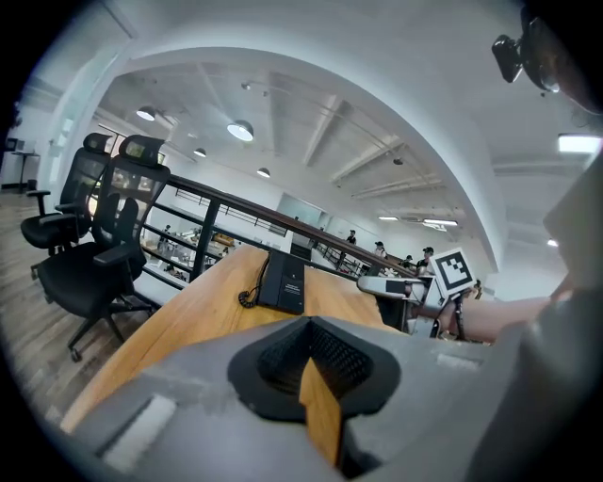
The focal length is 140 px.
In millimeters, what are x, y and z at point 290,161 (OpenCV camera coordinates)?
(-458, -3211, 4945)

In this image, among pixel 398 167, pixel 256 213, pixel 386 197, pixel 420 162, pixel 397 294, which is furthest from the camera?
pixel 386 197

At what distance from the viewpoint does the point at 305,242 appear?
5.831 meters

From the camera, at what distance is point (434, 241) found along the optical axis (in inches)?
158.93

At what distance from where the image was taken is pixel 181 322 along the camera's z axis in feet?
0.624

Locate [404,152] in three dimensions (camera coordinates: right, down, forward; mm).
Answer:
(2153, -1959, 2307)

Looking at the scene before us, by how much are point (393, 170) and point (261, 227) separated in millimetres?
4921

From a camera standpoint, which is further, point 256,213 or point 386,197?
point 386,197

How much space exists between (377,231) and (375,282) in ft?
21.729

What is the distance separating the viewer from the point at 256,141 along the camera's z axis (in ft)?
13.793

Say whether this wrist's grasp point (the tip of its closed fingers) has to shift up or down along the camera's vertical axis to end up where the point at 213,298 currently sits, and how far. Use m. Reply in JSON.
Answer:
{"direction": "down", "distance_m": 0.072}

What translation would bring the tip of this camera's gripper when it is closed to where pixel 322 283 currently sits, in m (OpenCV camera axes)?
(0.089, 0.133, 0.561)

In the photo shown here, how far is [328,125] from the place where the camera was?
9.301 feet

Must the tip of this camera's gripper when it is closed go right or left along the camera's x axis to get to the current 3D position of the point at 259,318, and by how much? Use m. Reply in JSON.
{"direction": "left", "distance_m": 0.107}

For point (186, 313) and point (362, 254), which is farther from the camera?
point (362, 254)

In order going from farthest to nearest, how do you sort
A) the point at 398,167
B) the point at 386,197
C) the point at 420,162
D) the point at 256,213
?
the point at 386,197 > the point at 398,167 > the point at 420,162 > the point at 256,213

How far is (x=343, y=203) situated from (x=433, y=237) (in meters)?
3.739

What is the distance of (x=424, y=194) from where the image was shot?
3.337 meters

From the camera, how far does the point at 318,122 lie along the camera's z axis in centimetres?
287.9

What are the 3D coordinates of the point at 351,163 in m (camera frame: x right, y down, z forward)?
(1.603, -2.683, 4.122)

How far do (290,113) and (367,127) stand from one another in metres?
1.909

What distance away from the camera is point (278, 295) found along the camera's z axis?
352mm

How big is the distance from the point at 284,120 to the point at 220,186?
10.300ft

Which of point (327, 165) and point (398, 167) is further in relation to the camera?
point (327, 165)

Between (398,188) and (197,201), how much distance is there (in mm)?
7365

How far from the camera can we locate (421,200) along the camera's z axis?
12.045ft

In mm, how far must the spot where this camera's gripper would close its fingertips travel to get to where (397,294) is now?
183
